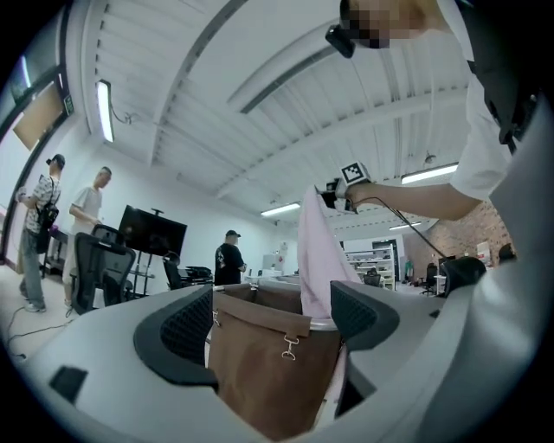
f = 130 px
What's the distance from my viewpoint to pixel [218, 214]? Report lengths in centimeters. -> About 341.8 centimeters
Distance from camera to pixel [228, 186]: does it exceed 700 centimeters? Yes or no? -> No
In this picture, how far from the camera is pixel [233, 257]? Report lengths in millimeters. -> About 2007 millimeters
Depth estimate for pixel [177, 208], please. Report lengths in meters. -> About 2.617 meters
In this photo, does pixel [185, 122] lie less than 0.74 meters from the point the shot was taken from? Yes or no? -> No
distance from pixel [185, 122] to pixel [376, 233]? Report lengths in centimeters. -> About 623.2 centimeters
